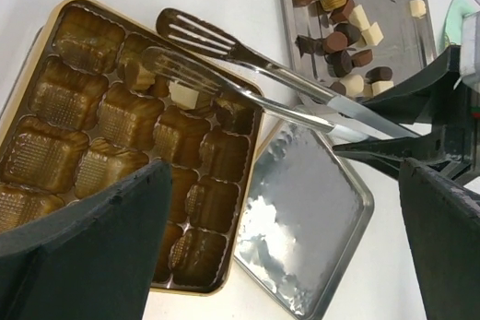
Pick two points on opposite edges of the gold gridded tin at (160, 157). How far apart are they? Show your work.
True span ≈ 18.2 cm
Endpoints: (0, 119), (249, 178)
Apparent span = √((249 − 0)² + (178 − 119)²) = 256 px
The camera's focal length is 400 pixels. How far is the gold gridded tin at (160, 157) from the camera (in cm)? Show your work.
Distance = focal length × true span / apparent span = 400 × 18.2 / 256 = 28.4 cm
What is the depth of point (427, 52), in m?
0.689
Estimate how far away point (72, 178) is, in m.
0.286
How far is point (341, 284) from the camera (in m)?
0.475
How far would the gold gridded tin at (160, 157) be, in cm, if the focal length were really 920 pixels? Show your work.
Distance = focal length × true span / apparent span = 920 × 18.2 / 256 = 65.4 cm
